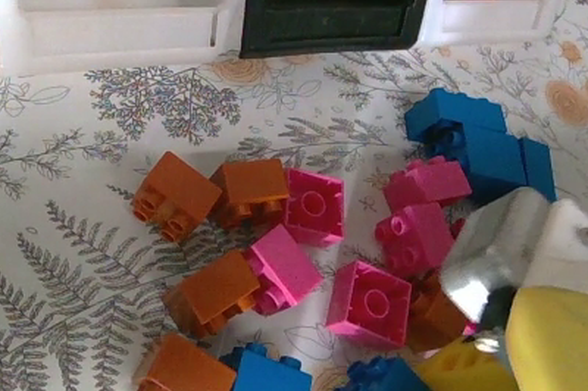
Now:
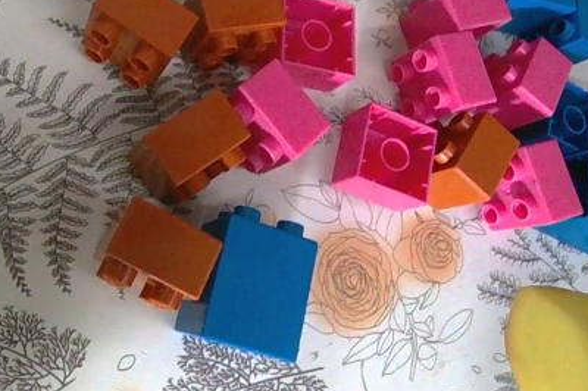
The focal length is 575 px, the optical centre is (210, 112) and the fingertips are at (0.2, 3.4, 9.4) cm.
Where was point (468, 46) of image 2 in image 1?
[435, 214]
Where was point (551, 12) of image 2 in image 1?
[508, 184]
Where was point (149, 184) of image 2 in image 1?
[178, 321]
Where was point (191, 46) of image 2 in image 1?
[216, 210]
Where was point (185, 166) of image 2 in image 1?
[209, 308]
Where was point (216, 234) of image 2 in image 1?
[231, 365]
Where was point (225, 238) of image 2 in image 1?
[238, 369]
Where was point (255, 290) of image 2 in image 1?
out of view
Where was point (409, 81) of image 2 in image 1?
[389, 241]
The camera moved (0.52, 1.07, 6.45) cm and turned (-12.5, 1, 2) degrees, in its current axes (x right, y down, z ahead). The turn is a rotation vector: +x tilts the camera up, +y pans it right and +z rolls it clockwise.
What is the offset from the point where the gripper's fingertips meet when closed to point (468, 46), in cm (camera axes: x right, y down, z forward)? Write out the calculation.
Same point in image 1: (435, 214)
Lens distortion: small
Corrected for the turn = (435, 214) rotated by (12.5, -1, -2) degrees = (422, 80)
Parallax in x = 422 - 468 = -46 px
Pixels from centre = 422 - 210 = 212 px
Depth = (focal length * move right - pixels from centre * move ahead) / parallax = (575 * 0.52 - 212 * 6.45) / (-46) = (299 - 1367.4) / (-46) = -1068.4 / (-46) = 23.2 cm
Right of the camera = (x - centre x) * depth / focal length = (468 - 210) * 23.2 / 575 = 10.4 cm
Down from the camera = (y - centre y) * depth / focal length = (46 - 112) * 23.2 / 575 = -2.7 cm
From the fingertips = (right, down, depth) - fingertips = (10.4, -2.7, 23.2) - (0.2, 3.4, 9.4) = (10.2, -6.1, 13.8) cm
Between the fingers? no
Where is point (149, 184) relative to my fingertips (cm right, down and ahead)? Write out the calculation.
Same point in image 1: (178, 321)
Lens distortion: small
Corrected for the turn = (178, 321) rotated by (12.5, -1, -2) degrees = (175, 189)
Parallax in x = 175 - 149 = 26 px
Pixels from centre = 175 - 210 = -35 px
Depth = (focal length * move right - pixels from centre * move ahead) / parallax = (575 * 0.52 - (-35) * 6.45) / 26 = (299 - (-225.75)) / 26 = 524.75 / 26 = 20.2 cm
Right of the camera = (x - centre x) * depth / focal length = (149 - 210) * 20.2 / 575 = -2.1 cm
Down from the camera = (y - centre y) * depth / focal length = (184 - 112) * 20.2 / 575 = 2.5 cm
From the fingertips = (right, down, depth) - fingertips = (-2.1, 2.5, 20.2) - (0.2, 3.4, 9.4) = (-2.3, -0.9, 10.8) cm
Between the fingers? no
